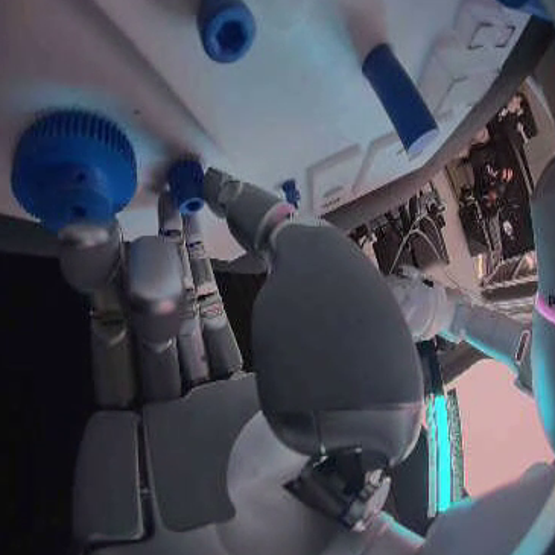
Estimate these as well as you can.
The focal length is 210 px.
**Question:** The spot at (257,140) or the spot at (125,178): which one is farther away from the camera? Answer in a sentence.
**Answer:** That would be the spot at (257,140).

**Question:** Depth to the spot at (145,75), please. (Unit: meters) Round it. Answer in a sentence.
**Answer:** I'd say 0.05 meters.

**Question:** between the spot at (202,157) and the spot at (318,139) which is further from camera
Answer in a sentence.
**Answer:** The spot at (318,139) sits farther back.

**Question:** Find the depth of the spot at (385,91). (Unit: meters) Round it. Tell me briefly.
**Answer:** Depth: 0.07 meters.

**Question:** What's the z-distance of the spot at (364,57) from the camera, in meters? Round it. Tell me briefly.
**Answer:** Around 0.08 meters.

